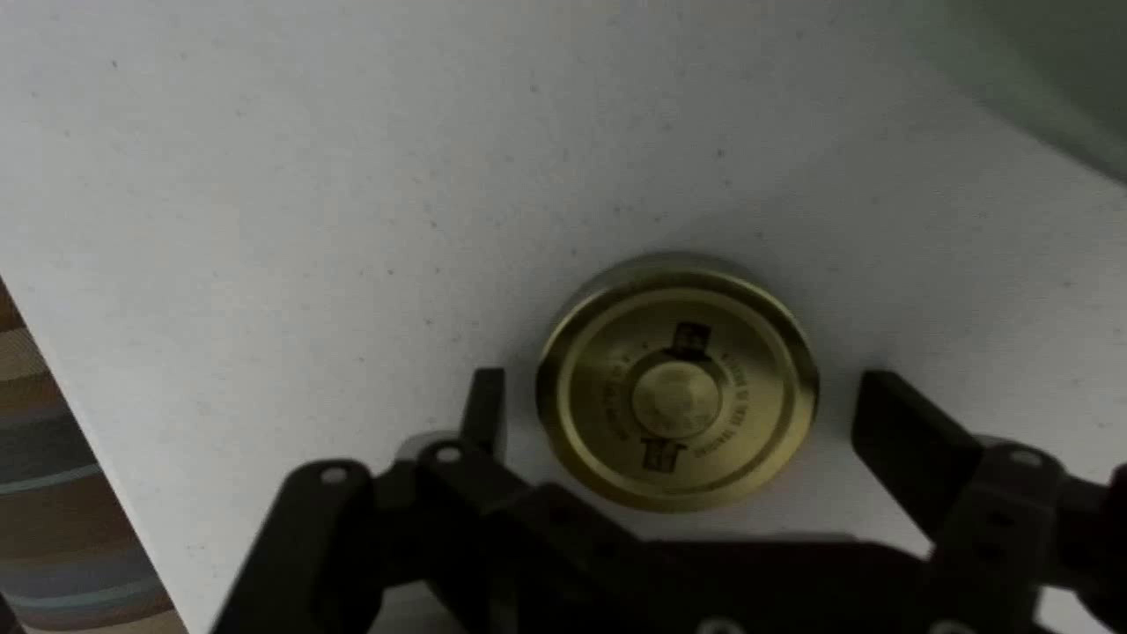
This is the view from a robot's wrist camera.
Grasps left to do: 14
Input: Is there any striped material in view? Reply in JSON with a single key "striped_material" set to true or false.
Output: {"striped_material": true}
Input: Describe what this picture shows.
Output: A black gripper is positioned around a round, brass-coloured object on a pale speckled surface, with striped fabric at the left edge and part of a greenish object in the top right corner.
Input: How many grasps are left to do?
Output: 14 grasps
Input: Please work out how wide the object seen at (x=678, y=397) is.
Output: From the image, the width of the object seen at (x=678, y=397) is estimated at 6.5 cm.
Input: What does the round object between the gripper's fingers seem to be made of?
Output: Brass or similar metal
